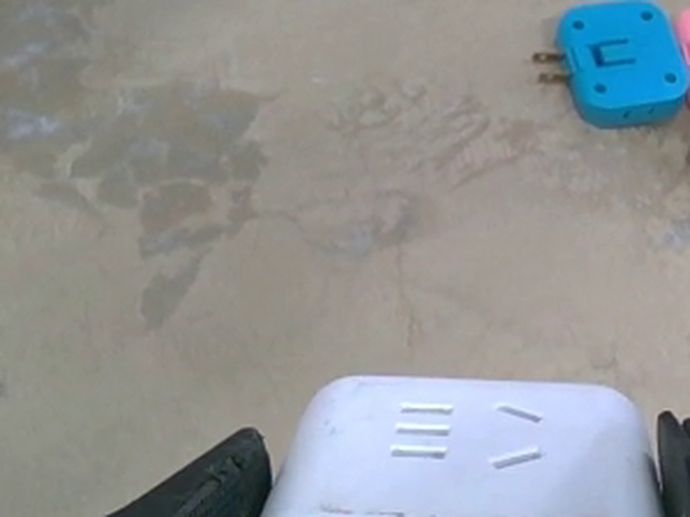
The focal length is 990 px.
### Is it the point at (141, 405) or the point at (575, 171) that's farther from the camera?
point at (575, 171)

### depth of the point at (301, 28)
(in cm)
46.6

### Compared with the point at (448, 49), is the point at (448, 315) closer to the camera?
Yep.

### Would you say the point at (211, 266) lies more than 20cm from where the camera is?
Yep.

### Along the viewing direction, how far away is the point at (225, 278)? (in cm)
39.4

